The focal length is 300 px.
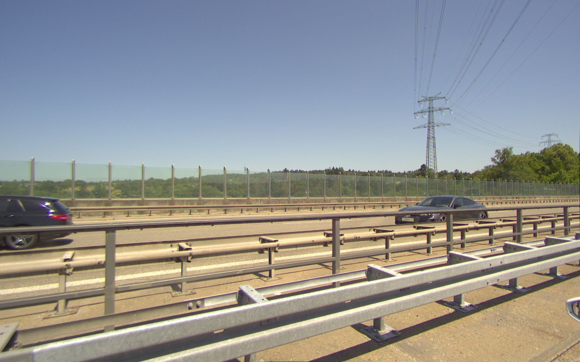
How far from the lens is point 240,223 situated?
14369mm

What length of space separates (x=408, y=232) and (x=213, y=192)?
19.2 meters

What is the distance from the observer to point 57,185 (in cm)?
1866

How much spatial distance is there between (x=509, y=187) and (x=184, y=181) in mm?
54973

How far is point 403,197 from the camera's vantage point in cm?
3510

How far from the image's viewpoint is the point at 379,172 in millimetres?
33593

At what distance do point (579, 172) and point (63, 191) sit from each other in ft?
360

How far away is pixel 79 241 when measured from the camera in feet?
30.1

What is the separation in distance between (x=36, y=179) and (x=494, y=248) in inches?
914

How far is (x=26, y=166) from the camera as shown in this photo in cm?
1802

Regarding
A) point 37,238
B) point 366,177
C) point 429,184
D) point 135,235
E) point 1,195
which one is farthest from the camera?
point 429,184

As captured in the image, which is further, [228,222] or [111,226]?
[228,222]

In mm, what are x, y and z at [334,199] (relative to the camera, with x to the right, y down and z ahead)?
(4207, 1550, 29788)

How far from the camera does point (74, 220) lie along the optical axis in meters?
8.66

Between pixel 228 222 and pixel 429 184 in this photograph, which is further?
pixel 429 184

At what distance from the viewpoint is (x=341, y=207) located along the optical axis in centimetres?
2871

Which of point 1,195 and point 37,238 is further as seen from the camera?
point 1,195

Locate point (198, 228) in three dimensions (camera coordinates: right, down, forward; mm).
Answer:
(-3761, 1777, 12003)

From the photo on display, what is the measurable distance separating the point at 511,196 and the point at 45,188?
56949mm

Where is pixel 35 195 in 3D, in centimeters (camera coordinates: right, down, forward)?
(-1556, 70, 1804)

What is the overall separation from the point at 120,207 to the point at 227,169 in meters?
14.9

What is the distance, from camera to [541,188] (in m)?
55.1

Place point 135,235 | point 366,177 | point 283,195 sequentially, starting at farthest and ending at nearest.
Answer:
1. point 366,177
2. point 283,195
3. point 135,235
